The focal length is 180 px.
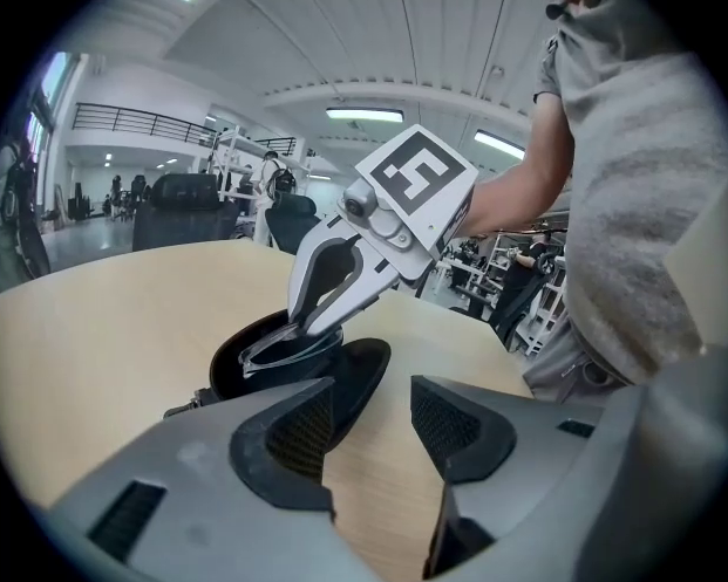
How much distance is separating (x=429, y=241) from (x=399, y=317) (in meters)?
0.304

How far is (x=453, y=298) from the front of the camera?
146.27 inches

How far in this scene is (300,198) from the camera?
3.813 feet

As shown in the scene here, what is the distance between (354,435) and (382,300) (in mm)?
343

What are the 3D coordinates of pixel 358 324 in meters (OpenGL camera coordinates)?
(-0.011, -0.065, -0.333)

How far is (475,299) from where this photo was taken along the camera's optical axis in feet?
3.225

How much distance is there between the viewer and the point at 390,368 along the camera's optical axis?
247mm

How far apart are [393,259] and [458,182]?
0.076 meters

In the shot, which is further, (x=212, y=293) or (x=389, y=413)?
(x=212, y=293)

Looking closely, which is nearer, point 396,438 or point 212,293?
point 396,438

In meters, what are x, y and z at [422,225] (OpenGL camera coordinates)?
(0.039, 0.044, -0.111)

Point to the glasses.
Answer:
(279, 347)

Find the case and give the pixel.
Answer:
(356, 370)

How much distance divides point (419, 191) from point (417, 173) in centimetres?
1.4

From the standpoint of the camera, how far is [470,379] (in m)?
0.249

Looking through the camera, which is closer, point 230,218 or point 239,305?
point 239,305

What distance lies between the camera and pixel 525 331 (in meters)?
2.245

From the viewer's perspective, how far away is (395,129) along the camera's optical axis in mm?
2579

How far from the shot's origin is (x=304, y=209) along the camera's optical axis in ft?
3.993
